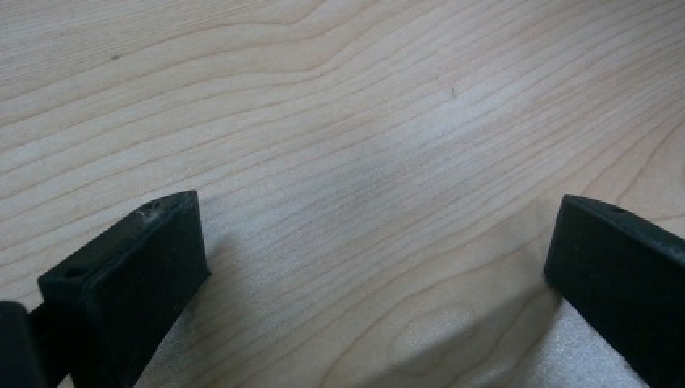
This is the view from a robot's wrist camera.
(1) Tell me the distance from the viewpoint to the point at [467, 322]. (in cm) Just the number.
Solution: 9.0
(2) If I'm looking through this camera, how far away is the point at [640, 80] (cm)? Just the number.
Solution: 12.4
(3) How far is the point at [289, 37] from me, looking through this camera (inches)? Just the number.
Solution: 5.2
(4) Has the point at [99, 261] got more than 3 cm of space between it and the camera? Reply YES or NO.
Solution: YES
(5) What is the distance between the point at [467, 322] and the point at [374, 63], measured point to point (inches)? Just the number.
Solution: 3.6
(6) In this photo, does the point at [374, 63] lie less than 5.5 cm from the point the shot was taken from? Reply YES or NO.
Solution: NO
